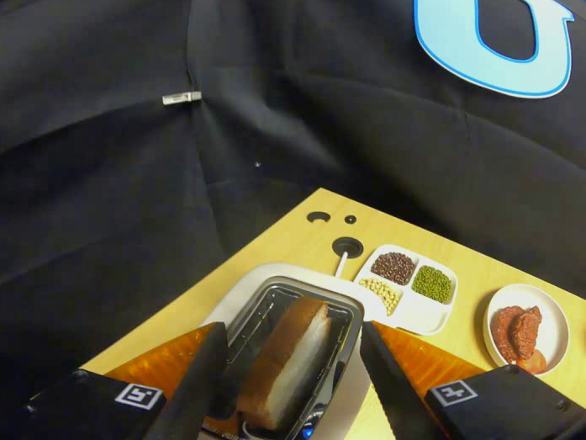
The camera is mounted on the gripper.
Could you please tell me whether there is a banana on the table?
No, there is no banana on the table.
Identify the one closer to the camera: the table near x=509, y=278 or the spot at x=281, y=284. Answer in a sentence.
When the table near x=509, y=278 and the spot at x=281, y=284 are compared by distance to the camera, the closer is the spot at x=281, y=284.
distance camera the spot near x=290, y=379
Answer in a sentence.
Seen from the camera, the spot near x=290, y=379 lies at a depth of 114 mm.
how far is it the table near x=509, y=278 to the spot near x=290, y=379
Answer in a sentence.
A straight line from the table near x=509, y=278 to the spot near x=290, y=379 would be 491 mm long.
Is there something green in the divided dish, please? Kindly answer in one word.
Yes
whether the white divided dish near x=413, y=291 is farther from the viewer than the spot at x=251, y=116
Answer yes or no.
No.
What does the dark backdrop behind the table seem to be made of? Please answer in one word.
Fabric
